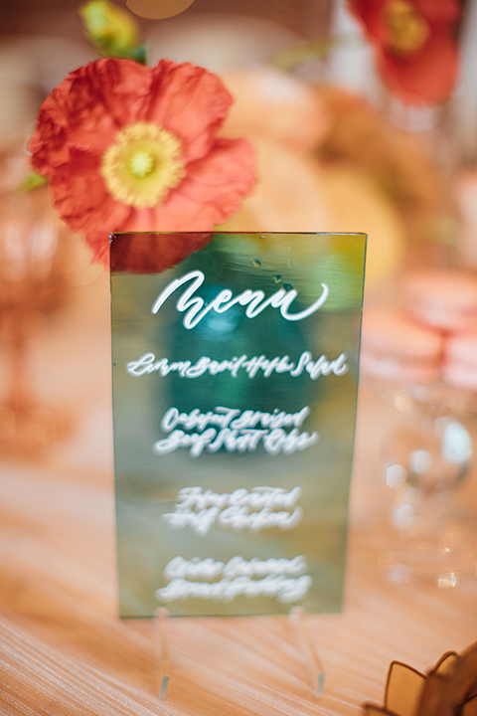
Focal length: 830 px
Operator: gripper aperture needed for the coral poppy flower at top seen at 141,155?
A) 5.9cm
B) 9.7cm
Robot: B
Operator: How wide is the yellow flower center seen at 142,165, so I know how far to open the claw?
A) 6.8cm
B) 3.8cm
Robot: B
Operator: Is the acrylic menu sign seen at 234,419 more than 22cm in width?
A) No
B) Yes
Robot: A
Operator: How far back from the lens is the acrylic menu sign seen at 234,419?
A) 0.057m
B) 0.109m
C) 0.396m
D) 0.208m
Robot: C
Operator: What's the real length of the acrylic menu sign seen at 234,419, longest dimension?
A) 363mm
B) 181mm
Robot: B
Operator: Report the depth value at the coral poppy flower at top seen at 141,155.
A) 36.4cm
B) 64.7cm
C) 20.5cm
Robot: A
